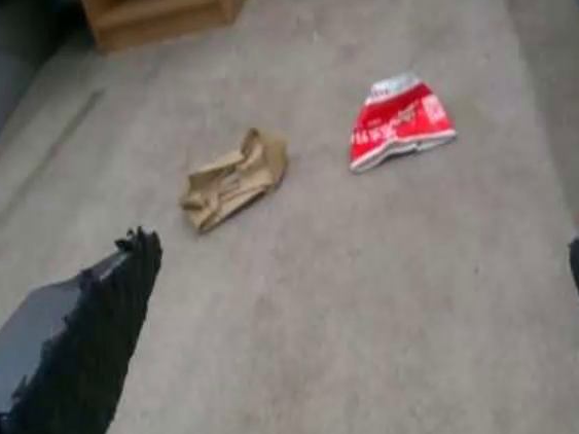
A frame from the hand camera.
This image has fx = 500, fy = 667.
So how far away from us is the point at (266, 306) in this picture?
0.635 m
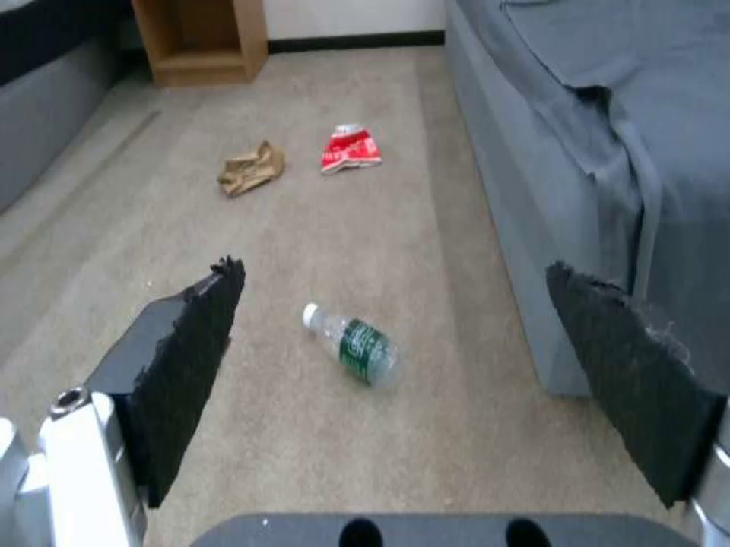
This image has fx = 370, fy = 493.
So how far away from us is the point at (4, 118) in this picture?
0.972 m
